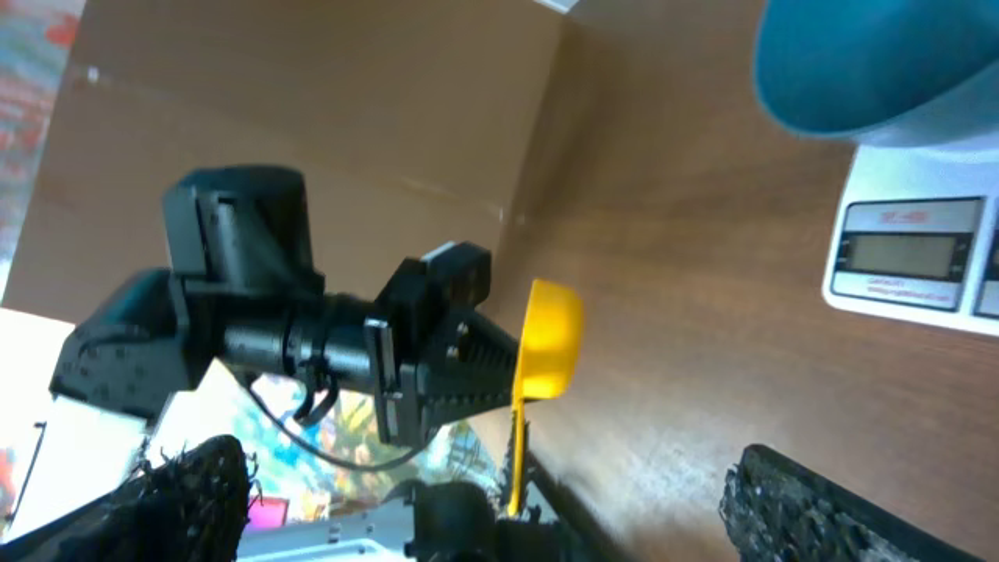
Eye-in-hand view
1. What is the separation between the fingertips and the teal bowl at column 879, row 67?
325 millimeters away.
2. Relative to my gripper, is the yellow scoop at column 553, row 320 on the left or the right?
Pretty sure it's right.
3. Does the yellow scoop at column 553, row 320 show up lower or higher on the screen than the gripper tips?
In the frame, the yellow scoop at column 553, row 320 appears higher than the gripper tips.
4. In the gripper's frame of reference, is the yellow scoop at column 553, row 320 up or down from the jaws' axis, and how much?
You'd move 51 millimeters down.
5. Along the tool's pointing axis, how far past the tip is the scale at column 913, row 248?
175 millimeters more.
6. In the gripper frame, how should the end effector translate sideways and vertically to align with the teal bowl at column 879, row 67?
Shift 214 millimeters right and 63 millimeters up.
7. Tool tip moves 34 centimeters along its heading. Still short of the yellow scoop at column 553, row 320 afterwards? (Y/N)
N.
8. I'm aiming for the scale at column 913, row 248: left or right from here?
Easy: right.
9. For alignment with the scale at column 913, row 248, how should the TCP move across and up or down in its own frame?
Move 217 millimeters right and 23 millimeters down.
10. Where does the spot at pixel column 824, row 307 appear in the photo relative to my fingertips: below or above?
The spot at pixel column 824, row 307 appears above the fingertips in the photo.
